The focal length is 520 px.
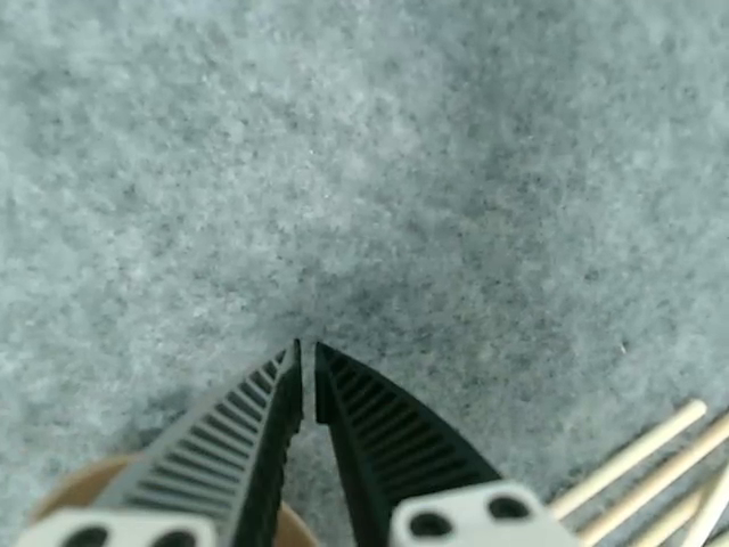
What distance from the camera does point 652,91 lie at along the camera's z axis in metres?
0.131

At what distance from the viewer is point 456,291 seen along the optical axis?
0.135 meters

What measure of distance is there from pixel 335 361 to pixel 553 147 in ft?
0.250

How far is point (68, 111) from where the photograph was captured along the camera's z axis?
0.104 meters

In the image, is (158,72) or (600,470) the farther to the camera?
(600,470)

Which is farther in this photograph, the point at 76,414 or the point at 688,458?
the point at 688,458

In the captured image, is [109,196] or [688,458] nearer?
[109,196]

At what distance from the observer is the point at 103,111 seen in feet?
0.346

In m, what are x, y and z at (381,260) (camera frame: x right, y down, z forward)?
(0.007, -0.002, 0.127)

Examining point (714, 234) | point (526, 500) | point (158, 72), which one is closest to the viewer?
point (526, 500)

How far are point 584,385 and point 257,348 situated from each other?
98mm

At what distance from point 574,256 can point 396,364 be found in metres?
0.057

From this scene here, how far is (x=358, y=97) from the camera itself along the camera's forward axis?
4.53 inches

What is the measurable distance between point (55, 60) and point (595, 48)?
4.70 inches

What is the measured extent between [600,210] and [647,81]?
3.3cm

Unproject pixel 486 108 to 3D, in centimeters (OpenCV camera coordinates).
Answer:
(3.2, -3.7, 12.3)

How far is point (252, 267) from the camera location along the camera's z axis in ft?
0.395

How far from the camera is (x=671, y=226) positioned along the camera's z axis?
0.146 m

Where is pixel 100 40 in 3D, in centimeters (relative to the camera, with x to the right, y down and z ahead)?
(-4.9, -4.4, 10.2)

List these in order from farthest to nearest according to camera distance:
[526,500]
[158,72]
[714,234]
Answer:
[714,234], [158,72], [526,500]

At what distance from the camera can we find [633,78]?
5.08 inches

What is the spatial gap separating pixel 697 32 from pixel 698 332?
0.088m

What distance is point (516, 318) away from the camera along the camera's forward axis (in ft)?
0.468
